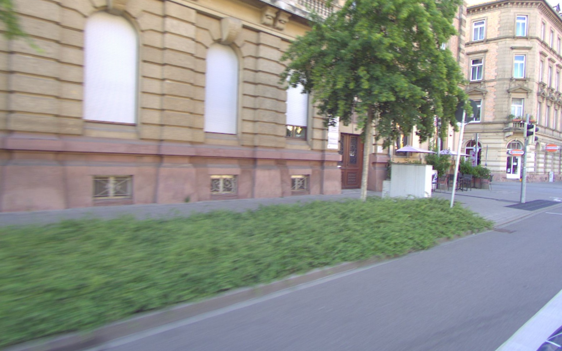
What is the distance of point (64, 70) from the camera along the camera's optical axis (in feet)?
27.0

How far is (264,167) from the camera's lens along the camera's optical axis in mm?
12050

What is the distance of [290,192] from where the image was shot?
42.6 ft

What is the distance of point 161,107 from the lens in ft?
31.9

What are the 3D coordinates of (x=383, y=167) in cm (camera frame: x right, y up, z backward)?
(481, 37, -1670)

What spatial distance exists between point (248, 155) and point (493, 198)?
1057 centimetres

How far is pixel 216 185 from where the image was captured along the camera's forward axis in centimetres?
1121

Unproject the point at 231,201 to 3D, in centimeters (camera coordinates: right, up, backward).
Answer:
(-150, -74, -1049)

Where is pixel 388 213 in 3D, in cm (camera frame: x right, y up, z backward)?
(219, -75, -729)

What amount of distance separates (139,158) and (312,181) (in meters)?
6.63

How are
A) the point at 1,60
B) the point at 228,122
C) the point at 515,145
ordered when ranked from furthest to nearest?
the point at 515,145
the point at 228,122
the point at 1,60

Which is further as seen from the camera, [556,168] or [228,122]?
[556,168]

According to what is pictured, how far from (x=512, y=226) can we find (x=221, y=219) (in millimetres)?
7326

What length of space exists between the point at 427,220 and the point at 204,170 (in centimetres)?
638

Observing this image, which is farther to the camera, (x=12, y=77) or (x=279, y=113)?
(x=279, y=113)

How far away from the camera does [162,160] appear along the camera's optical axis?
986 centimetres

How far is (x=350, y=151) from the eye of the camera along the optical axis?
53.5 feet

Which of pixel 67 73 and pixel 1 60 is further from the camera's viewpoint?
pixel 67 73

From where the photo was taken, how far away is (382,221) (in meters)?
6.90

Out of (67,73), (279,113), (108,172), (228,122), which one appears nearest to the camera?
(67,73)

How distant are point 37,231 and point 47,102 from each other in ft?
14.8

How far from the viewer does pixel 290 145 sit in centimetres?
1325

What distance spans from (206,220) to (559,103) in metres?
44.0
